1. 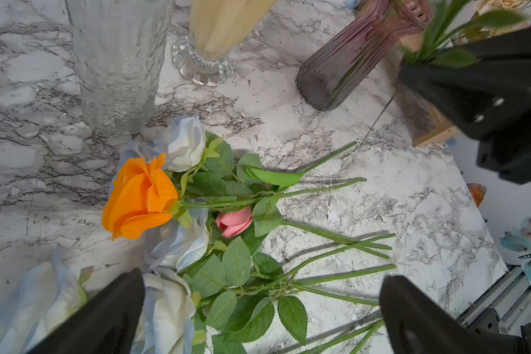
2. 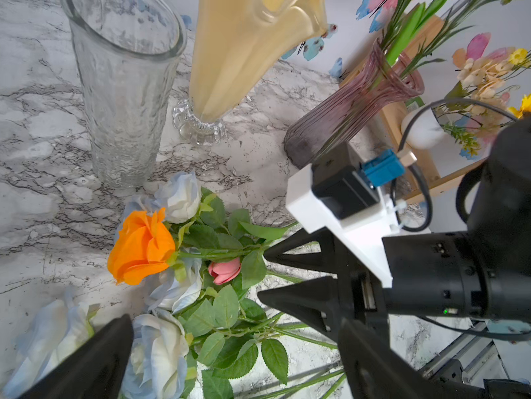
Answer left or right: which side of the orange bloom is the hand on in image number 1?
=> right
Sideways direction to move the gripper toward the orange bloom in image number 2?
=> left
